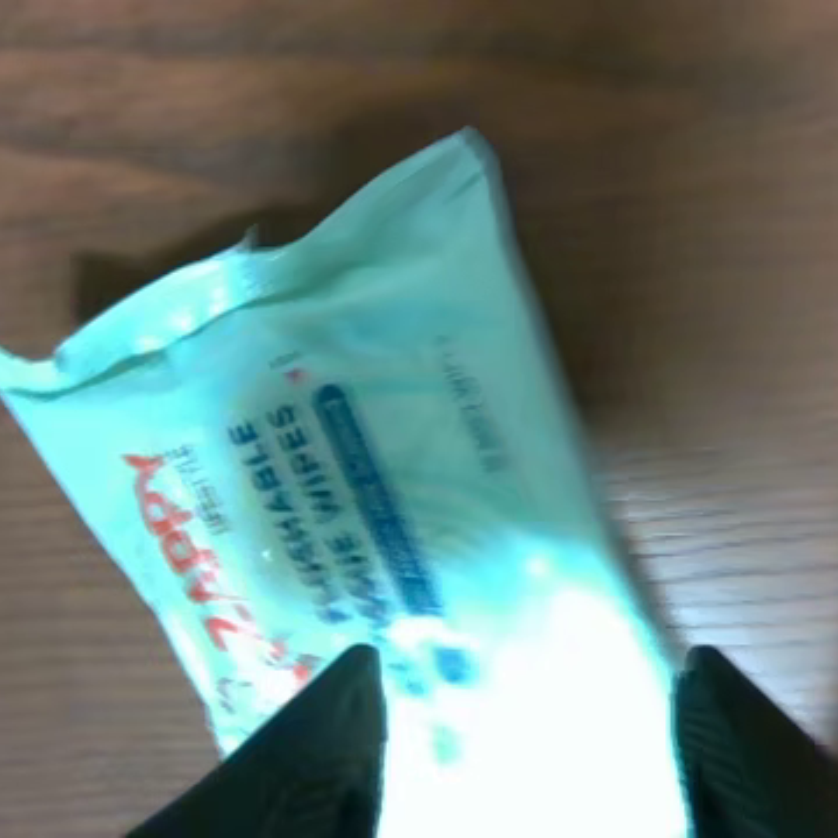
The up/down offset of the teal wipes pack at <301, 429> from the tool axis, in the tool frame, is 2.4 cm up.
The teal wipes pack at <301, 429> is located 4.6 cm from the end effector's fingertips.
